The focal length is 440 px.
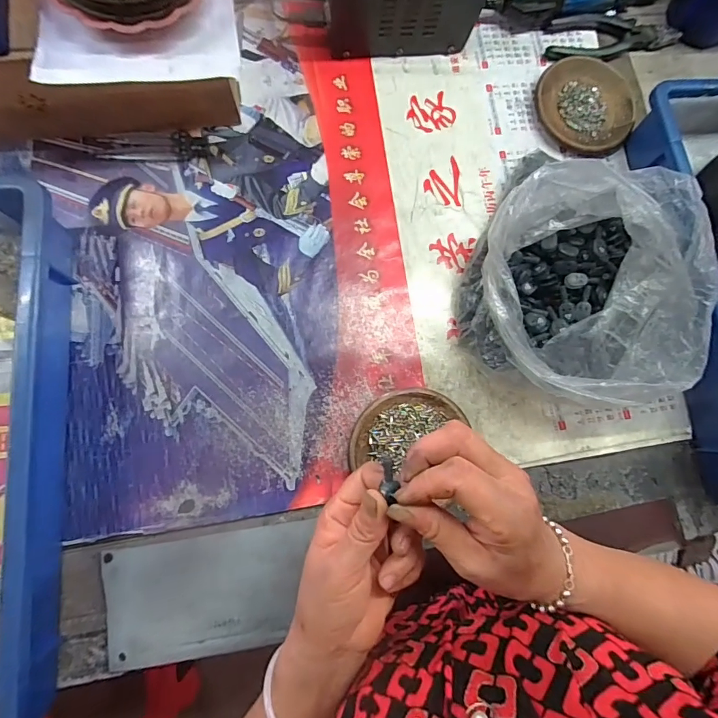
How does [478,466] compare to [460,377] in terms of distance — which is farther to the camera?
[460,377]

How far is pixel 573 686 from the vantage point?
0.239 m

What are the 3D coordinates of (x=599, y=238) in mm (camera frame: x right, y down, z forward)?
(229, -115, 399)

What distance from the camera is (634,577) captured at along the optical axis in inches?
12.01

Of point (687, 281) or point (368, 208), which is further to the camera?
point (368, 208)

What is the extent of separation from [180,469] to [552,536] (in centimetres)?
31.1

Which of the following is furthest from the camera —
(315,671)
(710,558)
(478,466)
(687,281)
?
(710,558)

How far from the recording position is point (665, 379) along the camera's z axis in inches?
14.46

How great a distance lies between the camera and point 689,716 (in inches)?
8.56

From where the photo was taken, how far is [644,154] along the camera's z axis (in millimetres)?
434

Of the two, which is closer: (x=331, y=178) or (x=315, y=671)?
(x=315, y=671)

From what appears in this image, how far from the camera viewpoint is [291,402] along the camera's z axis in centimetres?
41.6

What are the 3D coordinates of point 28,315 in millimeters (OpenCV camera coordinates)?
(-248, -34, 341)

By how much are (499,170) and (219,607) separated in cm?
50.2

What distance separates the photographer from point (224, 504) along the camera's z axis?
1.314ft

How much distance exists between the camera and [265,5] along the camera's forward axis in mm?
463

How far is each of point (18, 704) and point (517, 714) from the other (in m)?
0.317

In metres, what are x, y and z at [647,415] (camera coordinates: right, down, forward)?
(0.295, 0.057, 0.433)

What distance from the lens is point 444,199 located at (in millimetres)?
457

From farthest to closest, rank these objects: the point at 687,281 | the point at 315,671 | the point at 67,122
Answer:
the point at 67,122
the point at 687,281
the point at 315,671

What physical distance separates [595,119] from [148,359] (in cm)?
53.8

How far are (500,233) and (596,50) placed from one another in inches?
12.05

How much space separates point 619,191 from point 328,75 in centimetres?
32.2
